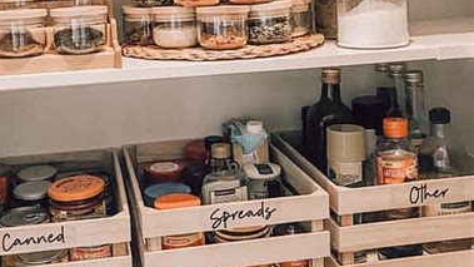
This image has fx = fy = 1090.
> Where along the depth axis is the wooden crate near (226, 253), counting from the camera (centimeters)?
150.8 cm
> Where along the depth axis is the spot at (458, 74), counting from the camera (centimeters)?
188.1 cm
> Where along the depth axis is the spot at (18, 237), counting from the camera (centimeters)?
146.1 cm
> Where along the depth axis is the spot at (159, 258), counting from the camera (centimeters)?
149.0 cm
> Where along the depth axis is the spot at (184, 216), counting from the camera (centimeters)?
149.3 cm
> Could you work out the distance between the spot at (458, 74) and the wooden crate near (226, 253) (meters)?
0.607 m
